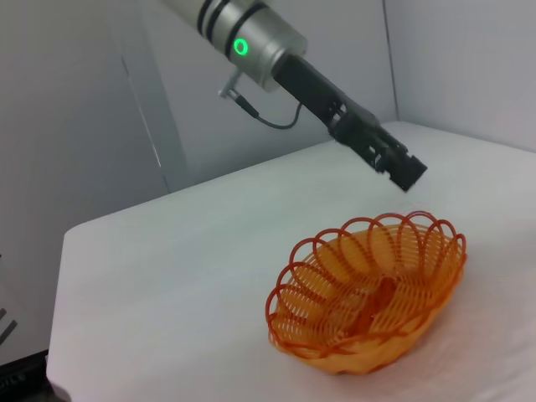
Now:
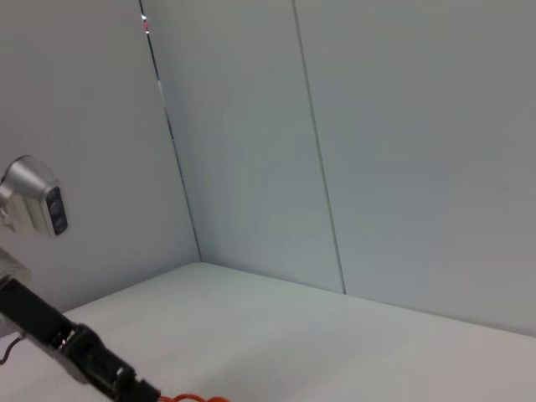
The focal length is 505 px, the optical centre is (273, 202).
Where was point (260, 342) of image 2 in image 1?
[470, 201]
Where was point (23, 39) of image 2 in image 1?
out of view
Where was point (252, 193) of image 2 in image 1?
[468, 43]
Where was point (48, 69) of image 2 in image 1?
out of view
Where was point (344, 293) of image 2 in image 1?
out of view
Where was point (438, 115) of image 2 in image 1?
out of view
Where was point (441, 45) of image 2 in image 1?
out of view
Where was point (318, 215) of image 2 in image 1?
out of view
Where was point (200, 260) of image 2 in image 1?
[397, 117]
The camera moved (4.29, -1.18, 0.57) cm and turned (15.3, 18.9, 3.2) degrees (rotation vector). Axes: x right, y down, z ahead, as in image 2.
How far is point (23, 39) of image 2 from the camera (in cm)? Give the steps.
In image 1: out of view, so can't triangulate
Depth by eye ≈ 78.2 cm
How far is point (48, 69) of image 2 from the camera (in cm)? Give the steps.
In image 1: out of view, so can't triangulate
Depth by eye ≈ 80.2 cm
